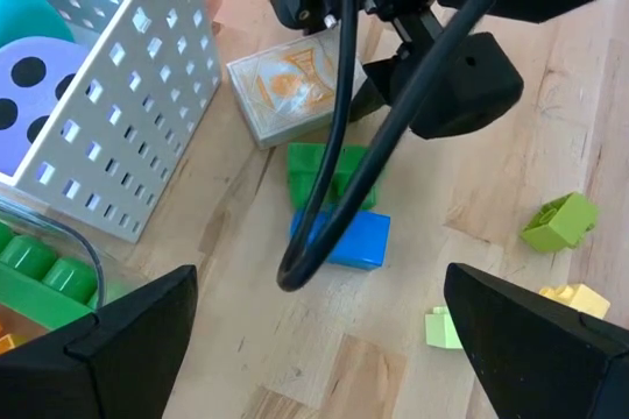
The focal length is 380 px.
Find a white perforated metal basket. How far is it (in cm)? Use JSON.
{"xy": [103, 157], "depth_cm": 18.2}
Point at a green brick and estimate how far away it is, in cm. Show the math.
Pixel: (565, 219)
Edge pixels: (538, 251), (585, 197)
Apparent size = √((585 − 538)² + (251 − 197)²) = 72 px
True size ≈ 4.4 cm
Distance from the camera = focal length × true size / apparent size = 380 × 4.4 / 72 = 23.2 cm
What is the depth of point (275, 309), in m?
0.25
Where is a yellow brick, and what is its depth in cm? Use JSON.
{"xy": [576, 296], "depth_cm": 22.2}
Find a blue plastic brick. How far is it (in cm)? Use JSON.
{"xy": [359, 251], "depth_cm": 22.6}
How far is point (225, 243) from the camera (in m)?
0.26
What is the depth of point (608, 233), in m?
0.26
